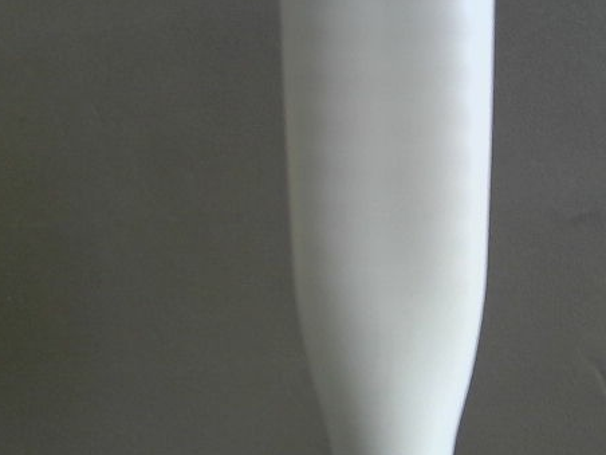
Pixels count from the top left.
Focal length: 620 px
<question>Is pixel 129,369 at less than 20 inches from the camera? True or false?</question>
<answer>True</answer>
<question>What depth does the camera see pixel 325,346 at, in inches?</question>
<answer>4.4 inches, roughly.</answer>
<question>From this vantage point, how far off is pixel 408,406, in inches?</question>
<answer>4.2 inches, roughly.</answer>
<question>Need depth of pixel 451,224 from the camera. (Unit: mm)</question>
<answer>That's 107 millimetres.</answer>
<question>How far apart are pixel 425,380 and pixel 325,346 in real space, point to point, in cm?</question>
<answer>Best guess: 1.8 centimetres.</answer>
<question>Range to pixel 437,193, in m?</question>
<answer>I'd estimate 0.105 metres.</answer>
